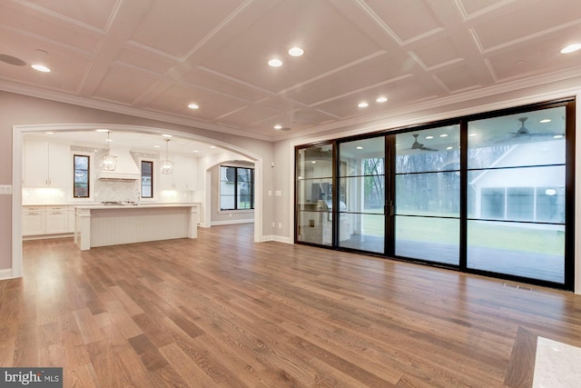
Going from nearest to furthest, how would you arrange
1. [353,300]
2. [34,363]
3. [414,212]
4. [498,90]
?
[34,363]
[353,300]
[498,90]
[414,212]

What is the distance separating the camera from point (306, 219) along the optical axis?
7.03 meters

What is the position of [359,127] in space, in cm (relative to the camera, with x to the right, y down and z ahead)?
(148, -141, 580)

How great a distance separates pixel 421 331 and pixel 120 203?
9.30 metres

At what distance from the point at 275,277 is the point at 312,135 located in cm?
380

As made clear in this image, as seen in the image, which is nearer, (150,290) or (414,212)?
(150,290)

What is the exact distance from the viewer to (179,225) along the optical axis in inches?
310

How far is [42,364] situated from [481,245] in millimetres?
5414

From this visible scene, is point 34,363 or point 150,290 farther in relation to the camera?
point 150,290

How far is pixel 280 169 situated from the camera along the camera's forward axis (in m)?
7.44

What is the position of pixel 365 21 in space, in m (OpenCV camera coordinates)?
(0.69, -1.59, 2.50)

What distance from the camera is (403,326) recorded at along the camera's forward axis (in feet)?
8.50

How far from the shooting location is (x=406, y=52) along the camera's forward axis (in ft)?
9.97

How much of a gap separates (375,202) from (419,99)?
83.2 inches

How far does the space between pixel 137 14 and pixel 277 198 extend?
5.50 meters

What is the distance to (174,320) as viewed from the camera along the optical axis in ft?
8.81

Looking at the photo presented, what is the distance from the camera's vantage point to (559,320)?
2738 mm

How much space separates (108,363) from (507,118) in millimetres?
5630

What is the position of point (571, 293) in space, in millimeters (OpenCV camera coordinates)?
(3605, 1270, 3490)

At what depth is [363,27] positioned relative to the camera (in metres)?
2.59

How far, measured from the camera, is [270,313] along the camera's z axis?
9.36 feet

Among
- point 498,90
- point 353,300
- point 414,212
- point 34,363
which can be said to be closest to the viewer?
point 34,363

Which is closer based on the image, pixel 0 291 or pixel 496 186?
pixel 0 291
